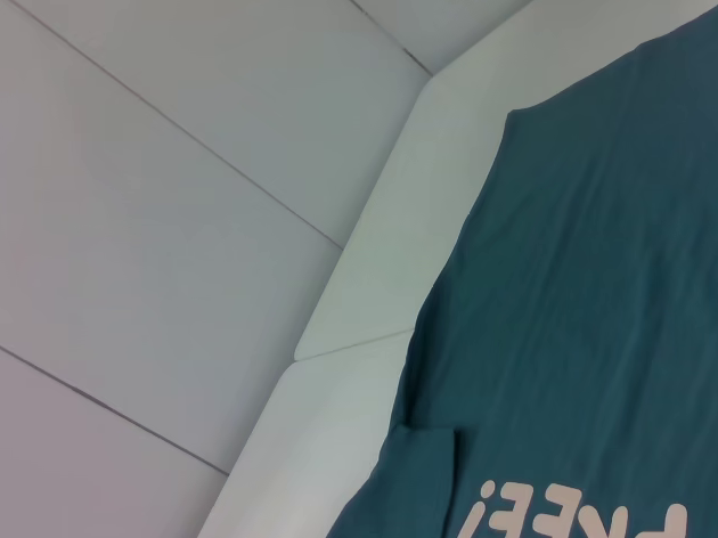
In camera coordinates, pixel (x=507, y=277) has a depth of 0.63 metres.
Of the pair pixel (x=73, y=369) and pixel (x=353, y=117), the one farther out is pixel (x=353, y=117).
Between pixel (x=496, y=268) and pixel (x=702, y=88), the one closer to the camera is pixel (x=702, y=88).
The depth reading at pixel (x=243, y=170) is 1.06 metres.
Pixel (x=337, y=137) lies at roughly 1.14 metres from the camera.
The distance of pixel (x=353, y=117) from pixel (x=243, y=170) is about 0.22 metres.
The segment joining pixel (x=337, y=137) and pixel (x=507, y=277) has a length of 0.58 metres.
